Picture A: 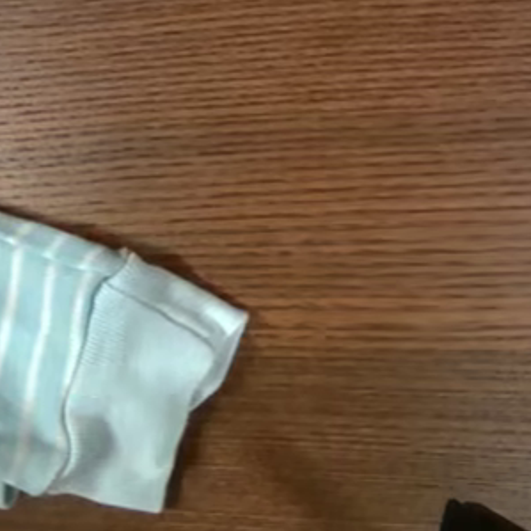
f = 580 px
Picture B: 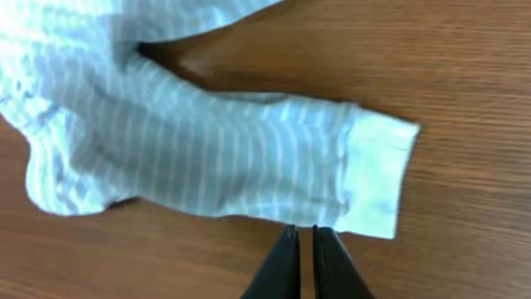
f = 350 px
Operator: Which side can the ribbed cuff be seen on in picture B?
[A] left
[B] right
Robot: [B] right
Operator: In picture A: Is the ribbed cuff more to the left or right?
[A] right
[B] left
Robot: [B] left
